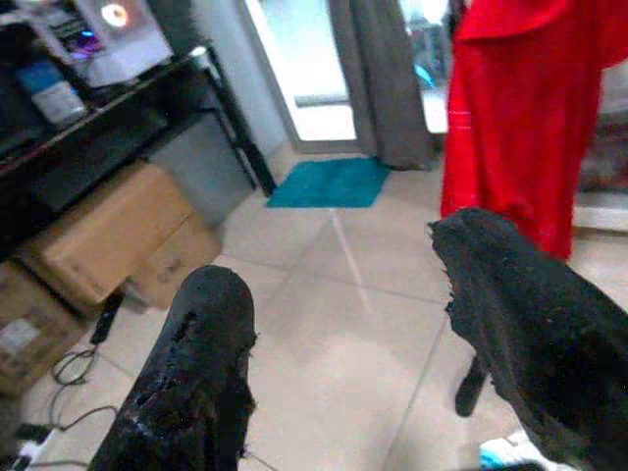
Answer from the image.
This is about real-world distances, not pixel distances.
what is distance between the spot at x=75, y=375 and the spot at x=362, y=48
I'd say 137.0 cm.

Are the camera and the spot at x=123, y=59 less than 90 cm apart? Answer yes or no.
No.

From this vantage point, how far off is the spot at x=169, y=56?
Looks like 120.5 cm.

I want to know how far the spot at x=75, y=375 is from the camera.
It's 126.3 cm away.

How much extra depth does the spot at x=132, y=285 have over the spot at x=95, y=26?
Close to 23.5 cm.

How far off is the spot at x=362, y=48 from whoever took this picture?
The camera is 118.2 cm from the spot at x=362, y=48.

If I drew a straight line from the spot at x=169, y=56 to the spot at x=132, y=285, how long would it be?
My estimate is 72.6 cm.

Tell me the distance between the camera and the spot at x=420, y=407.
About 86.8 cm from the camera.

